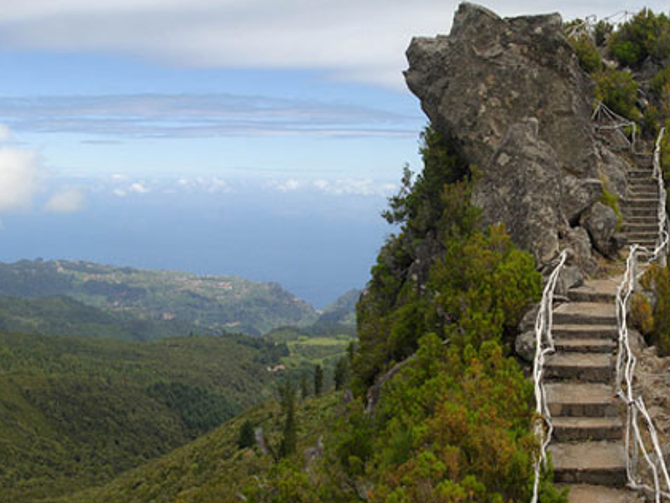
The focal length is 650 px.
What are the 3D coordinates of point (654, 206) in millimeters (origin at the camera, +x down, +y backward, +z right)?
(-1142, -15768, 8032)

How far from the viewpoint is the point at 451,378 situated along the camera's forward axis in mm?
7206

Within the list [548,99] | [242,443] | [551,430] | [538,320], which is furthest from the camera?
[242,443]

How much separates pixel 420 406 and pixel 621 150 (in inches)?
581

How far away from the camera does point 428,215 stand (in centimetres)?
1494

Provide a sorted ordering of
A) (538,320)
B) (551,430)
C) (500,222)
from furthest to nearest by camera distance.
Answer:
1. (500,222)
2. (538,320)
3. (551,430)

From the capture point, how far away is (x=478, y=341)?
8.38 metres

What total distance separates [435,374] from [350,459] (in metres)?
1.51

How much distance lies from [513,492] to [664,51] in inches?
854

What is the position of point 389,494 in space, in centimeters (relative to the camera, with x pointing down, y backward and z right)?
(193, -516, 44)

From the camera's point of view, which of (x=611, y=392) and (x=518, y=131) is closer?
(x=611, y=392)

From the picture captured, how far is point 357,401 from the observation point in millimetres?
9366

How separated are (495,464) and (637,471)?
62.7 inches

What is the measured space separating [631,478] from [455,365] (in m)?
2.44

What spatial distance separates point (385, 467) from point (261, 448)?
5133 cm

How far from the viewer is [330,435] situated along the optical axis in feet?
33.3

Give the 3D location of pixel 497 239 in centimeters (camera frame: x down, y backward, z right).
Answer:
(-19, -1011, 256)

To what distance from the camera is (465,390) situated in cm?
678

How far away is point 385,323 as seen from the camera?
13031mm

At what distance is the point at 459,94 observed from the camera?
1490 centimetres

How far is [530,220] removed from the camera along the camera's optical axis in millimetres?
10769

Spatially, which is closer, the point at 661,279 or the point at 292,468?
the point at 292,468

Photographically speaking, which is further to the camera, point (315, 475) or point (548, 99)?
point (548, 99)
